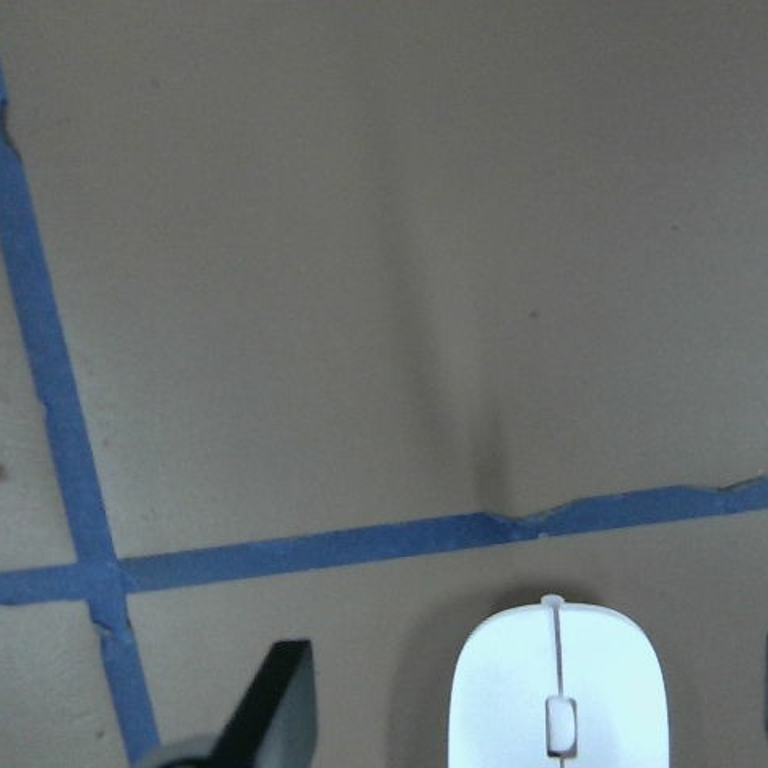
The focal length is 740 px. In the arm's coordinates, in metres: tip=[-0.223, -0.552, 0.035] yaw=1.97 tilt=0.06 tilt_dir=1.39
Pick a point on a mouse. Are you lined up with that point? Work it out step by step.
Mouse: at (557, 690)
Where the gripper would land: (516, 574)
Gap right in the image: about 0.008 m
Gap up in the image: about -0.023 m
Image right, in the arm's axes = (cos(yaw), sin(yaw)) = (cos(1.97), sin(1.97)) = (-0.389, 0.921)
Image up, in the arm's axes = (-sin(yaw), cos(yaw)) = (-0.921, -0.389)
Move = gap right * image right + gap up * image up = 0.008 * (-0.389, 0.921) + (-0.023) * (-0.921, -0.389) = (0.018, 0.016) m
New position = tip + move = (-0.223, -0.552) + (0.018, 0.016) = (-0.205, -0.536) m
Length of the move = sqrt(0.018^2 + 0.016^2) = 0.024 m
Lined up (within 0.02 m)? 0.024 >= 0.02, so no
